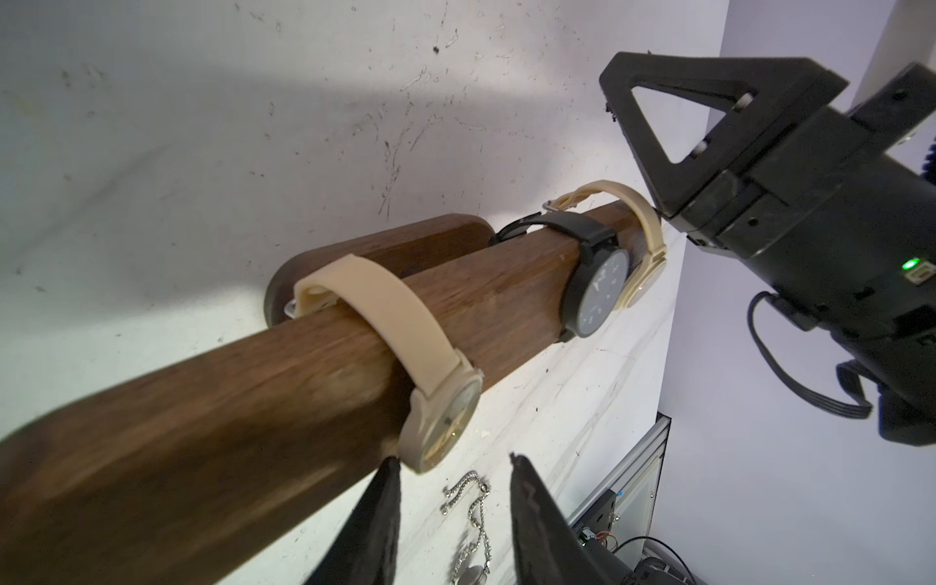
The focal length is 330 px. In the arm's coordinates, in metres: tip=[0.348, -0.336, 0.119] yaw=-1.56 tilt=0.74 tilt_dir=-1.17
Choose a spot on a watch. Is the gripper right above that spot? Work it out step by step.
Watch: at (356, 279)
Spot straight below the gripper: (446, 461)
Offset right in the image ~ -0.019 m
Offset up in the image ~ 0.054 m
Image right, in the arm's axes = (cos(yaw), sin(yaw)) = (cos(-1.56), sin(-1.56)) = (0.011, -1.000)
Image up, in the arm's axes = (-sin(yaw), cos(yaw)) = (1.000, 0.011)
Move = offset right * image right + offset up * image up = -0.019 * (0.011, -1.000) + 0.054 * (1.000, 0.011) = (0.054, 0.020) m
Goal = tip + move = (0.348, -0.336) + (0.054, 0.020) = (0.402, -0.316) m
Length of the move = sqrt(0.054**2 + 0.020**2) = 0.058 m
Lined up (within 0.02 m)? 0.058 >= 0.02, so no
